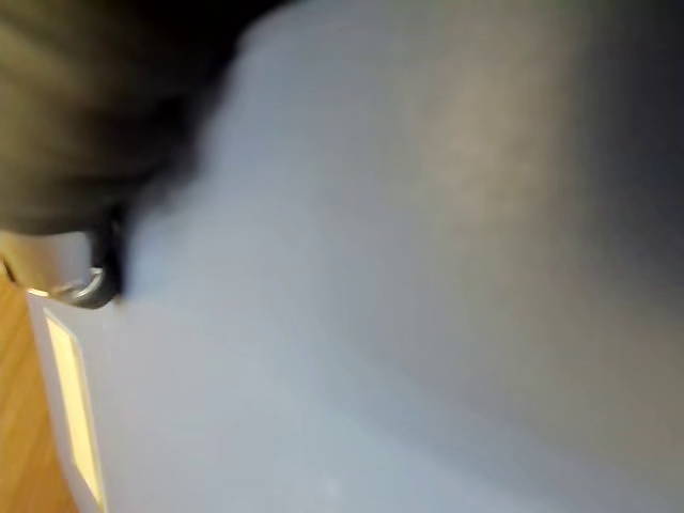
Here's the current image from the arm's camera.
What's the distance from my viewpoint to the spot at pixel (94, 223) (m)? 0.111m
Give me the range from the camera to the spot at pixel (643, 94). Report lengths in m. 0.031m
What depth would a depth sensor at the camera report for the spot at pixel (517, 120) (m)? 0.037m
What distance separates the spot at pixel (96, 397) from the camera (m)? 0.149m
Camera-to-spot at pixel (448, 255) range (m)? 0.060m
